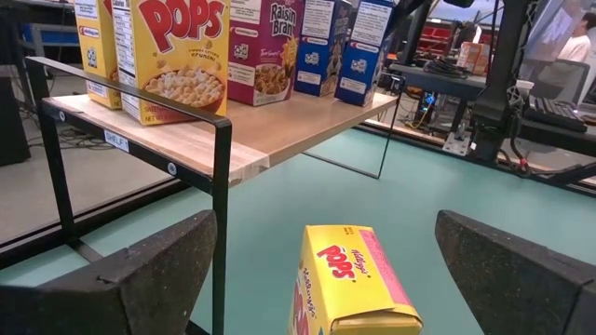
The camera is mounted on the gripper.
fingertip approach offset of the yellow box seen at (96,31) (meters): 0.15
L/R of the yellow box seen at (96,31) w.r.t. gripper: left
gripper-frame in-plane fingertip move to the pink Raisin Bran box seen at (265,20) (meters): left 0.04; up 0.09
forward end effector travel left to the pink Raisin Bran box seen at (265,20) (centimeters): 22
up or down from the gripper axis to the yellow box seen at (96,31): up
